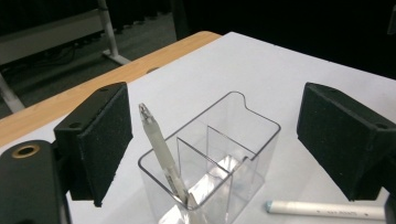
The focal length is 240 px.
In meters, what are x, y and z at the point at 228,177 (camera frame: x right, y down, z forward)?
(0.022, 0.046, 0.172)

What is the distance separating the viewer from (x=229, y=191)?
0.620 ft

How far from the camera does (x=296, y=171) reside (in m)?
0.296

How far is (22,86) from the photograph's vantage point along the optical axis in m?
1.669

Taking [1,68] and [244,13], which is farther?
[1,68]

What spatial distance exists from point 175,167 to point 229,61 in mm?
366

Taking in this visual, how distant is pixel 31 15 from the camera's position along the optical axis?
5.312 feet

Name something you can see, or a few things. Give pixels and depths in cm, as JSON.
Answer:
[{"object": "organizer", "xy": [212, 169], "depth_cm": 20.2}]

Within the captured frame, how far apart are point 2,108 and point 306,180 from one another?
1824 millimetres

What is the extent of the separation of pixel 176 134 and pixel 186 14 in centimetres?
134.2

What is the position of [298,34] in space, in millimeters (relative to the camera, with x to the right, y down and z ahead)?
(373, -287, 882)

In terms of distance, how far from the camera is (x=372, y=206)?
249 millimetres

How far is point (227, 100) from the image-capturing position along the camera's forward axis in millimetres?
250

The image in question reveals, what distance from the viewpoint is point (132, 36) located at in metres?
2.308

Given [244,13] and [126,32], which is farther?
[126,32]

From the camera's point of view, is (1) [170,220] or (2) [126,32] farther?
(2) [126,32]

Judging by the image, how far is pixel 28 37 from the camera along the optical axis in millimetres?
1424
